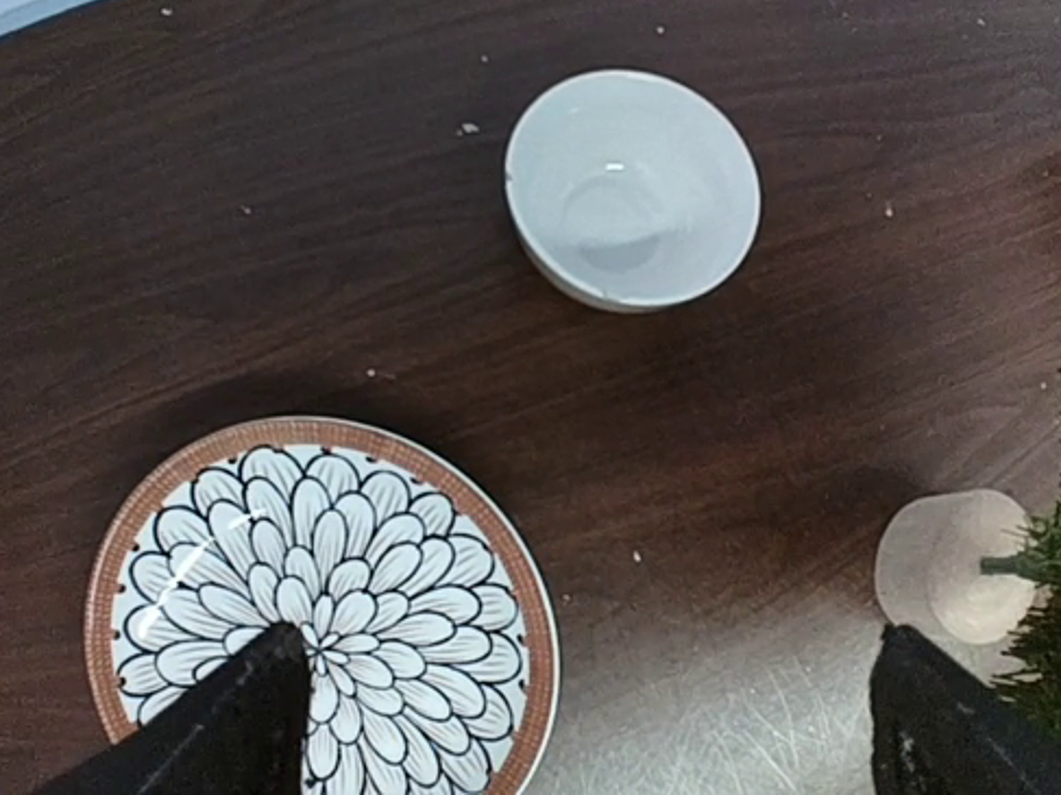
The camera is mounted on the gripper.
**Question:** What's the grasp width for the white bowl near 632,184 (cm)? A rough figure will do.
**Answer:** Roughly 12 centimetres

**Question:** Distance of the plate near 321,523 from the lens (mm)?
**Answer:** Roughly 301 millimetres

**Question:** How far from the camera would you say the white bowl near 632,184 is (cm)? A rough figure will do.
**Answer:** Roughly 37 centimetres

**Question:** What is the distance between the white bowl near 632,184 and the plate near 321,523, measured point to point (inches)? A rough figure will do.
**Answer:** Roughly 9 inches

